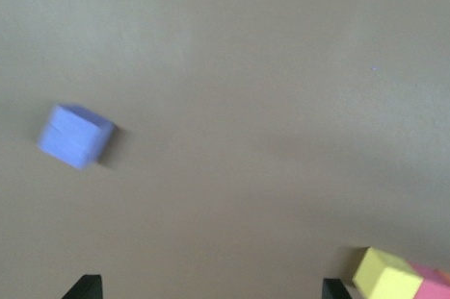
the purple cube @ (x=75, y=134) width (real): 8 cm
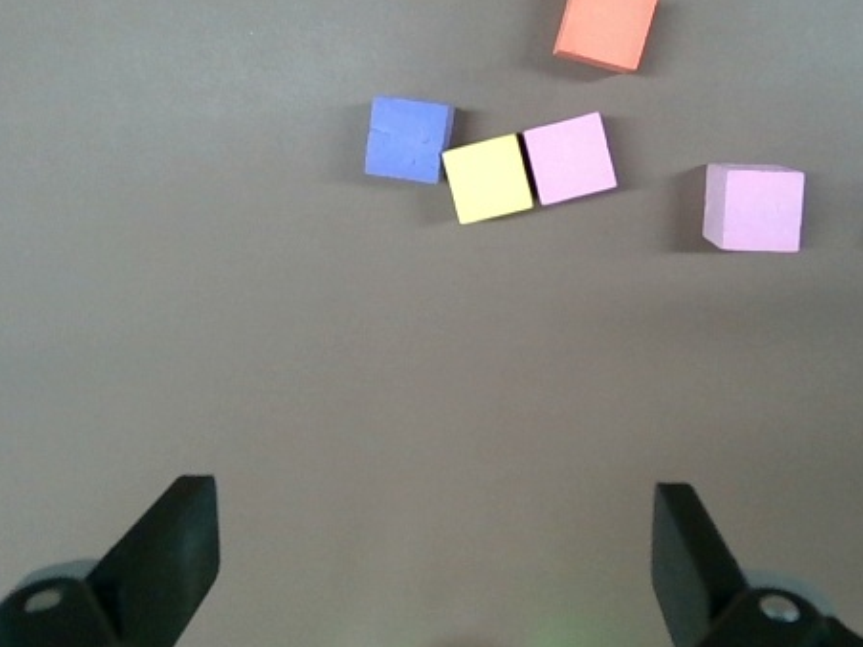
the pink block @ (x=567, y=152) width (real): 6 cm
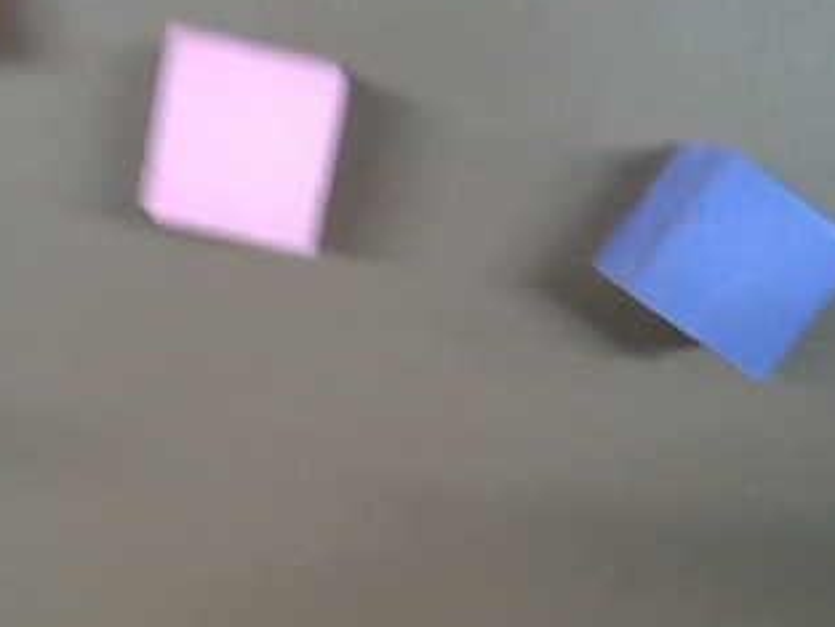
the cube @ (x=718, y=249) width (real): 8 cm
